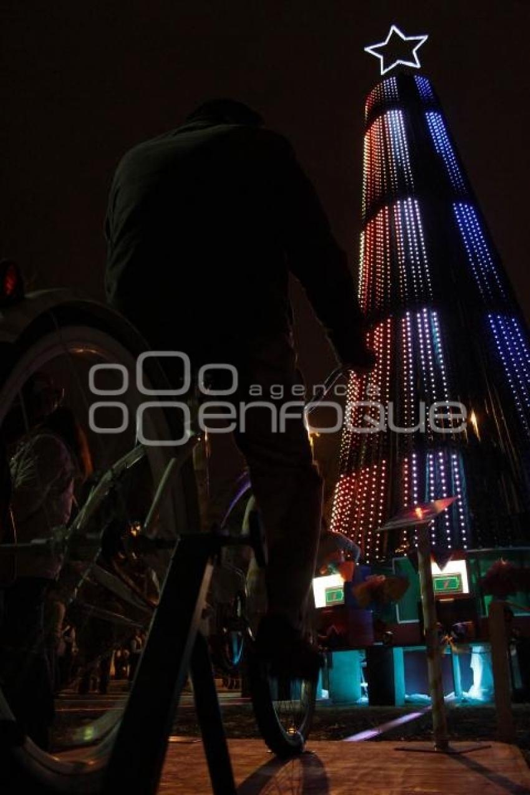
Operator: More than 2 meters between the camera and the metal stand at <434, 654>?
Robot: Yep.
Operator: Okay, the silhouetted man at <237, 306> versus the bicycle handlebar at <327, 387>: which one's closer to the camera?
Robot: silhouetted man
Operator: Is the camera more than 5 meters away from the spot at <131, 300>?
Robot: Nope.
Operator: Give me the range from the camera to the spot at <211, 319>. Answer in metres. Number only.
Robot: 2.56
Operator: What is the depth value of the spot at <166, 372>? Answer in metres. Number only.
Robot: 2.70
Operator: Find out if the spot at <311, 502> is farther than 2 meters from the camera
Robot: Yep.
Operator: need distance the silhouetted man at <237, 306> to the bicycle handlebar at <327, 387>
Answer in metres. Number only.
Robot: 0.75
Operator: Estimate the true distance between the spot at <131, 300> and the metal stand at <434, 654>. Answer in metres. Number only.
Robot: 1.86
